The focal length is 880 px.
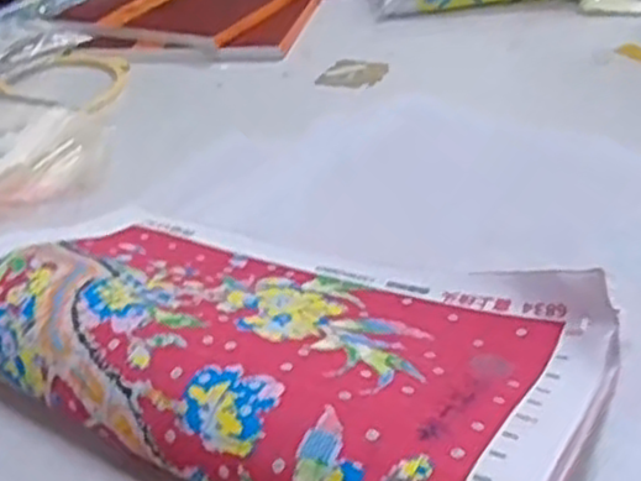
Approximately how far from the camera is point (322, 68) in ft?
3.328

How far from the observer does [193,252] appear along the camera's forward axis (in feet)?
2.187

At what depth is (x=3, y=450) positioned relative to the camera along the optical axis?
21.05 inches

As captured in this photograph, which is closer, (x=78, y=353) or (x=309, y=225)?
(x=78, y=353)

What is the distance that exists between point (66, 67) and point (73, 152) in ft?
0.801

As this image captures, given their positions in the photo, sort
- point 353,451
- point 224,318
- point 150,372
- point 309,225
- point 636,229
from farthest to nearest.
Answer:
point 309,225 → point 636,229 → point 224,318 → point 150,372 → point 353,451

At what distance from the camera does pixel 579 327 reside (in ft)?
1.840

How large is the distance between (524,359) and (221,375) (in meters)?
0.191

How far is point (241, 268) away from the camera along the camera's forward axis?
650 mm

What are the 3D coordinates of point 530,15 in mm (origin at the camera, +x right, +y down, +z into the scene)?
(252, -269, 1065)

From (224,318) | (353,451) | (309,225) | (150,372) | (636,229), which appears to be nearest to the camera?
(353,451)

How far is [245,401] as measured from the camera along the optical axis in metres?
0.458

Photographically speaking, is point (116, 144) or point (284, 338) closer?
point (284, 338)

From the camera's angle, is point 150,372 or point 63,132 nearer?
point 150,372

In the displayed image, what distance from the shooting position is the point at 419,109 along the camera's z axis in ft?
3.068

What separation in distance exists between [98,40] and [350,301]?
2.098 feet

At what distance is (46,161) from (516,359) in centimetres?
50.4

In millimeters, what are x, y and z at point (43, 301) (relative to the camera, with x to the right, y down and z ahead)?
(-174, 38, 546)

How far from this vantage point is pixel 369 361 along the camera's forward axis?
1.683 feet

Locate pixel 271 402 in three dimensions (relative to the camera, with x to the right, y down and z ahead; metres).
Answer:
(-0.026, 0.085, 0.456)

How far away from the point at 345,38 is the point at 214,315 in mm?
596

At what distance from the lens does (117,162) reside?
0.858 metres

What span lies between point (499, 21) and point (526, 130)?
0.234 meters
